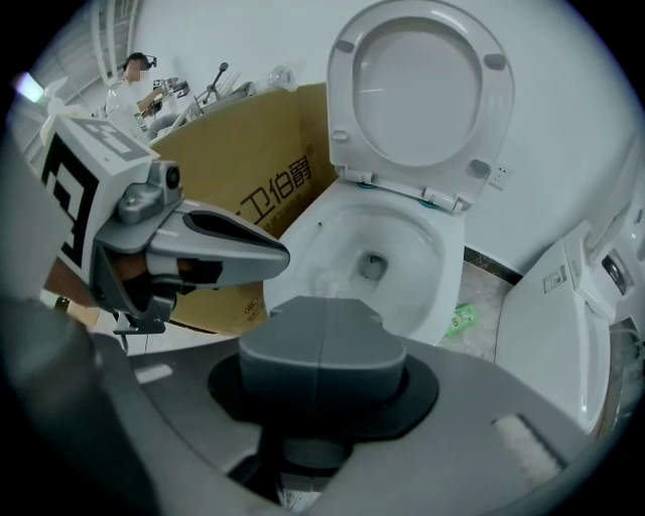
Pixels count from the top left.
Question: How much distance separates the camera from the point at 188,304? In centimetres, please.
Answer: approx. 27.9 centimetres

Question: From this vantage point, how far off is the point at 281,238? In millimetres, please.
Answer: approx. 320 millimetres

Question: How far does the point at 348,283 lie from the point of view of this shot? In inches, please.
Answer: approx. 17.7 inches

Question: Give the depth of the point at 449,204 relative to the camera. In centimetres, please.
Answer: approx. 26.6 centimetres

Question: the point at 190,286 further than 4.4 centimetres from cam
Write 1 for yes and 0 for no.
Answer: 1

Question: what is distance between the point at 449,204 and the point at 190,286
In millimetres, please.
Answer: approx. 422 millimetres

